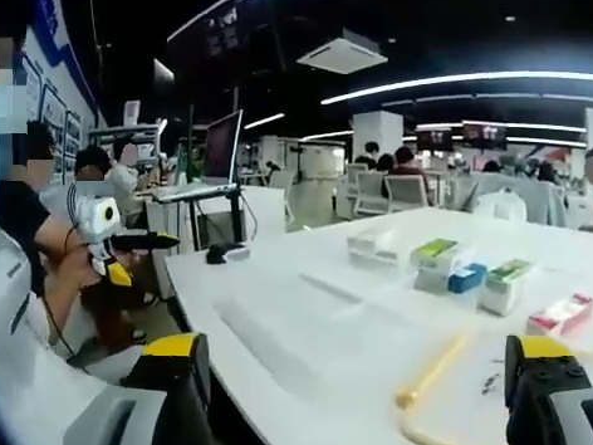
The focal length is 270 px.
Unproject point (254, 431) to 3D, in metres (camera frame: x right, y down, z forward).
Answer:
(-0.047, 0.177, 0.176)

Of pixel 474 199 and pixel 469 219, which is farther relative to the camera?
pixel 474 199

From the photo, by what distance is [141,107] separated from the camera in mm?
4181

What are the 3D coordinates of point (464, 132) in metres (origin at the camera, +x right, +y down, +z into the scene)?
(2.173, -1.221, 2.891)

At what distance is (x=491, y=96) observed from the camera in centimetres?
379.2

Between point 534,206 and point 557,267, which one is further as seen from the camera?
point 534,206

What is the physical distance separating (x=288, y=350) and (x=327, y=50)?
370.6cm

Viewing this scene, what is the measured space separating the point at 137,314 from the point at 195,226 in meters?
0.874

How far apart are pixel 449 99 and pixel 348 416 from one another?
572.9cm

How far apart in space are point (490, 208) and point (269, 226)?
1.757 m

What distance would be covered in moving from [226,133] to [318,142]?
449.0 cm

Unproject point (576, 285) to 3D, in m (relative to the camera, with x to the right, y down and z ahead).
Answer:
(0.510, 0.128, 0.280)

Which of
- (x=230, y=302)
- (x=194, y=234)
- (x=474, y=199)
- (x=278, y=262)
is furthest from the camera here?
(x=194, y=234)

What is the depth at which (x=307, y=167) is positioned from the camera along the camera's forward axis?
518.0cm

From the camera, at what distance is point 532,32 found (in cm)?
157.3

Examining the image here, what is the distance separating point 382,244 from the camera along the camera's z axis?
20.73 inches

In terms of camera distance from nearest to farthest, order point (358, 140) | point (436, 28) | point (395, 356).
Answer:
point (395, 356)
point (436, 28)
point (358, 140)

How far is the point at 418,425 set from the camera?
0.481ft

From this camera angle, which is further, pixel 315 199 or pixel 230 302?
pixel 315 199

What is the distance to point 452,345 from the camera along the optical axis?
0.233m

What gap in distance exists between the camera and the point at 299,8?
7.436 ft

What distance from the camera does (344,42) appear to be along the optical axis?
2769mm

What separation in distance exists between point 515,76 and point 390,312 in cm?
465.9
